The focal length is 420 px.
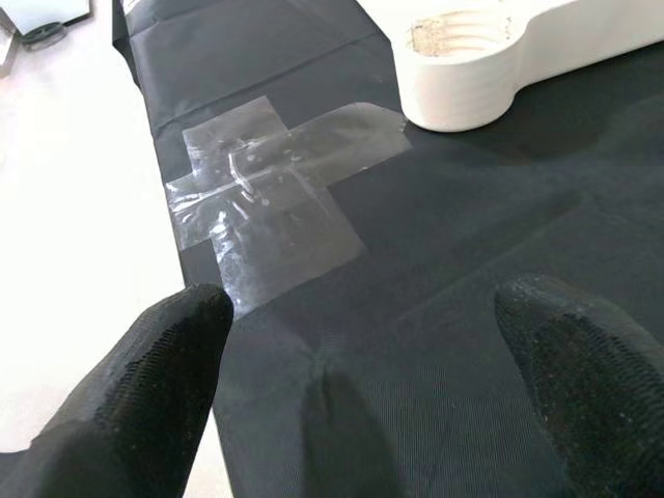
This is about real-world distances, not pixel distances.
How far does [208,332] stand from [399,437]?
0.065 m

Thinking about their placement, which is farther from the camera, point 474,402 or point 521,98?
point 521,98

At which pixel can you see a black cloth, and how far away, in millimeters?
(466, 239), 154 millimeters

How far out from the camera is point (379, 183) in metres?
0.184

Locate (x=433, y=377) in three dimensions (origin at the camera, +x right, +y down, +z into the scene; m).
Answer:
(0.029, 0.036, 0.126)

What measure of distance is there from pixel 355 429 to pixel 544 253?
87 millimetres

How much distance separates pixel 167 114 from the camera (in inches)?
10.68

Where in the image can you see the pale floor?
(74,208)

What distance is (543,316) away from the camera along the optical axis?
0.078 meters

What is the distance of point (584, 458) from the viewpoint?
2.74 inches

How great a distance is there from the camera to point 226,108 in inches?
10.20

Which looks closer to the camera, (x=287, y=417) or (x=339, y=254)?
(x=287, y=417)

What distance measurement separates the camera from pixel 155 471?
0.064 m

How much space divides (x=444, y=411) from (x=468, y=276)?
0.157 ft

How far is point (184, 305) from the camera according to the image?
0.080 metres

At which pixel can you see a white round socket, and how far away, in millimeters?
[458,66], 168 millimeters

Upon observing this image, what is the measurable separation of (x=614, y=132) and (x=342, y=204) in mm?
118

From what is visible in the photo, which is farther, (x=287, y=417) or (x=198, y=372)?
(x=287, y=417)

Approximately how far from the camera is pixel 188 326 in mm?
77

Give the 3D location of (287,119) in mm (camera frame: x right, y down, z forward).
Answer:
(-27, -79, 235)
